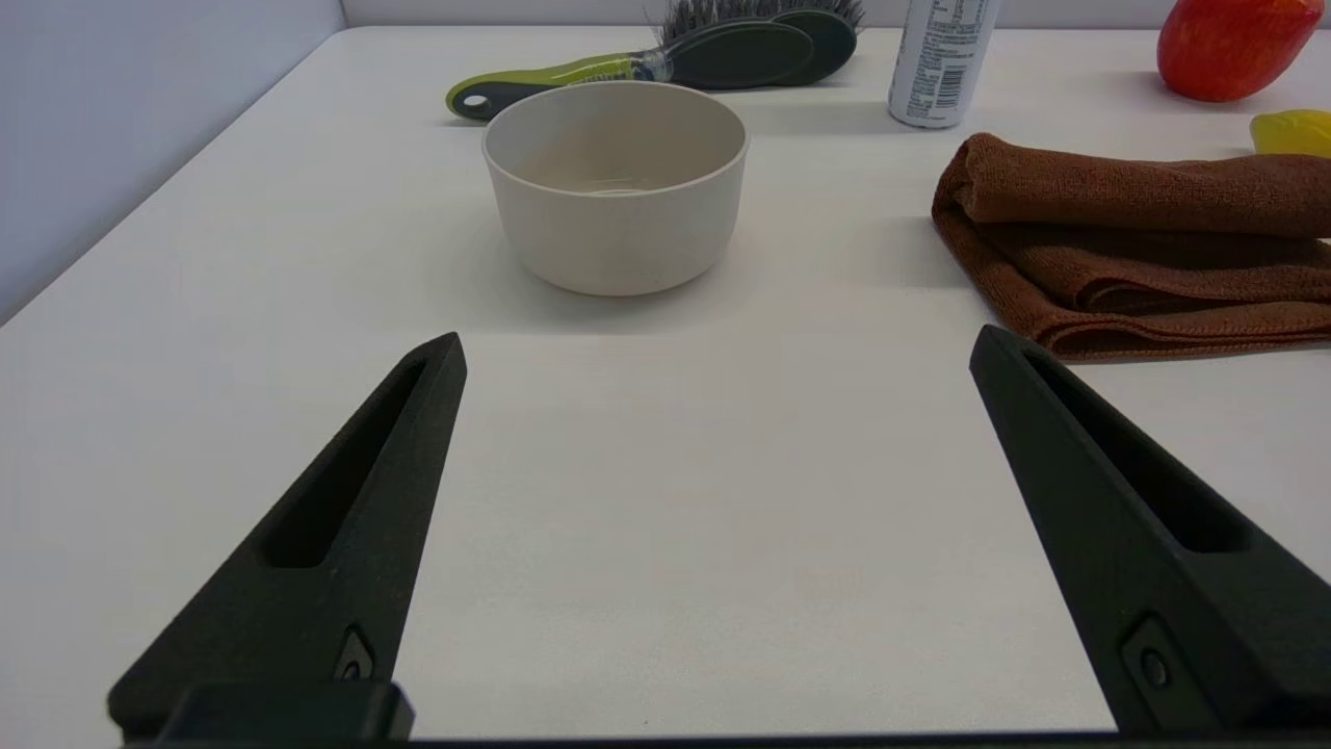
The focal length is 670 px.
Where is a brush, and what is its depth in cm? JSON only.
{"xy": [736, 43], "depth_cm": 44.5}
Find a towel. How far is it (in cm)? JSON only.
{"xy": [1134, 258], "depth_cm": 28.3}
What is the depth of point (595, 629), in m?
0.185
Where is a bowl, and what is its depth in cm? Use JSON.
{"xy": [611, 152], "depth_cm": 34.3}
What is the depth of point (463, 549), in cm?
20.4
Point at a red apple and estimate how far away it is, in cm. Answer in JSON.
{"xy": [1231, 40], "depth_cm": 42.3}
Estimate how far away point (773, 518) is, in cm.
21.2
